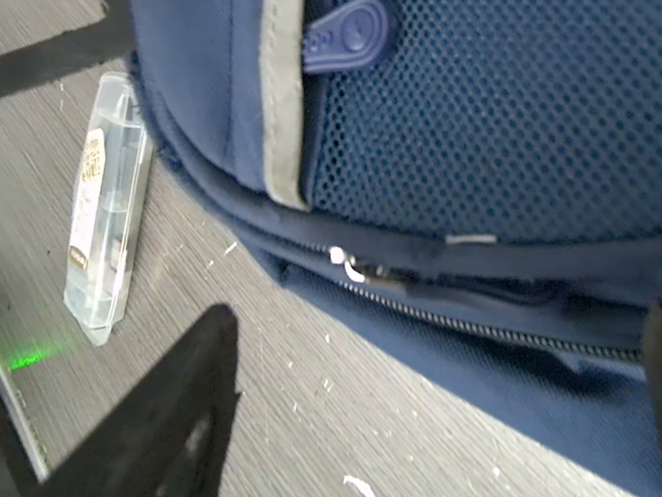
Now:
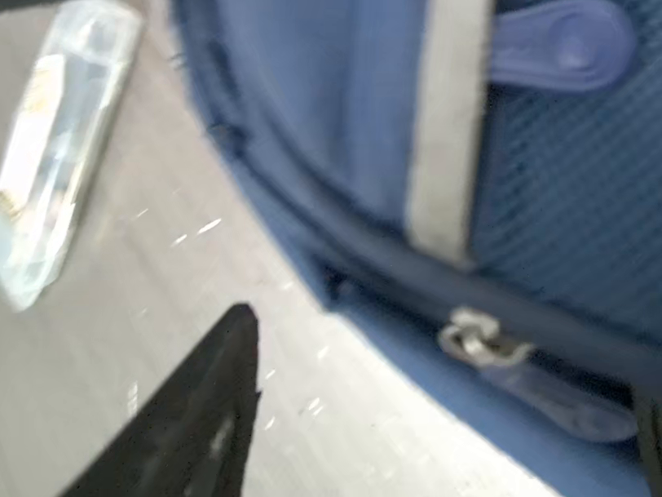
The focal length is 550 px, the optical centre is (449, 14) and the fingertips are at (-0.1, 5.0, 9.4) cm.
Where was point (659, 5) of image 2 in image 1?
out of view
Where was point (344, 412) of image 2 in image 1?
[349, 385]
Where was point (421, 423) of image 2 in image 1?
[407, 383]
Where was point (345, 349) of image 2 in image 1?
[340, 332]
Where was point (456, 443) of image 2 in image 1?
[436, 396]
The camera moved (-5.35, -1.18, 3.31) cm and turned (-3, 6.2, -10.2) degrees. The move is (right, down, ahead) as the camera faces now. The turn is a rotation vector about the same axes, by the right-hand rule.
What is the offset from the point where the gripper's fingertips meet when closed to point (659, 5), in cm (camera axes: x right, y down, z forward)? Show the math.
Same point in image 1: out of view, so can't triangulate
Estimated depth: about 7.6 cm
Right of the camera = (x - centre x) * depth / focal length = (659 - 449) * 7.6 / 550 = 2.9 cm
Down from the camera = (y - centre y) * depth / focal length = (5 - 14) * 7.6 / 550 = -0.1 cm
Offset = (right, down, depth) - fingertips = (2.9, -0.1, 7.6) - (-0.1, 5.0, 9.4) = (3.0, -5.1, -1.8) cm
Would closing now pinch that exact spot? no
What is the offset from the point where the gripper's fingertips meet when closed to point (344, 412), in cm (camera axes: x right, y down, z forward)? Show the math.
Same point in image 1: (349, 385)
Lens distortion: small
Without the rotation = (349, 385) rotated by (3, -6.2, 10.2) degrees = (228, 327)
Parallax in x = 228 - 344 = -116 px
Pixels from centre = 228 - 449 = -221 px
Depth = (focal length * move right - pixels from centre * move ahead) / parallax = (550 * (-5.35) - (-221) * 3.31) / (-116) = (-2942.5 - (-731.51)) / (-116) = -2210.99 / (-116) = 19.1 cm
Right of the camera: about -3.6 cm
Down from the camera: about 13.0 cm
Offset = (right, down, depth) - fingertips = (-3.6, 13.0, 19.1) - (-0.1, 5.0, 9.4) = (-3.5, 8.0, 9.7) cm
Would closing now pinch that exact spot? no
